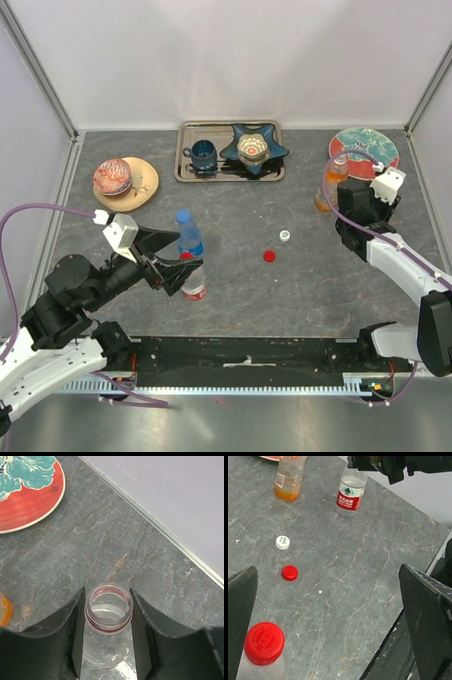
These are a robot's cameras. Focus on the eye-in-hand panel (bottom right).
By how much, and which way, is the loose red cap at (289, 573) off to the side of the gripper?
left by 0.080 m
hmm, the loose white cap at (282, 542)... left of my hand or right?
left
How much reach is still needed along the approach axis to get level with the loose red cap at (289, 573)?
around 0.196 m
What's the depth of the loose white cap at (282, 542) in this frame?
around 0.561 m
